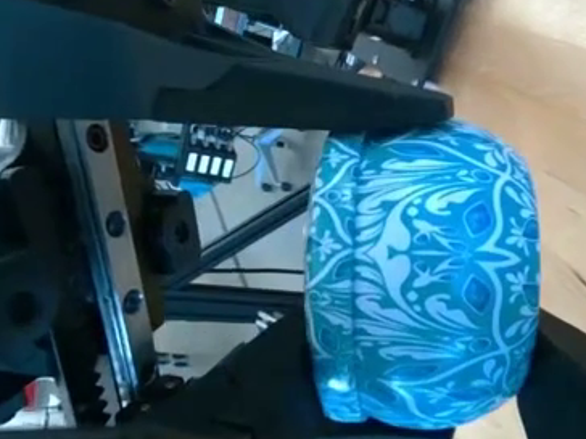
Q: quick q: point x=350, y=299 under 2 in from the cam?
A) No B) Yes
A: A
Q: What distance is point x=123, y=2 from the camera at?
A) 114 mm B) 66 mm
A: A
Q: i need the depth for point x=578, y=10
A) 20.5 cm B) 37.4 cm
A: B
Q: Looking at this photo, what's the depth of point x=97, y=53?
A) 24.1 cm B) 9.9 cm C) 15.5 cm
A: B
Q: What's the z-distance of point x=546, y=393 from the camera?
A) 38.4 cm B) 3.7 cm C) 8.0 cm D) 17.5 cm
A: C
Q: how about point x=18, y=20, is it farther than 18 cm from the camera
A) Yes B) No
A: B
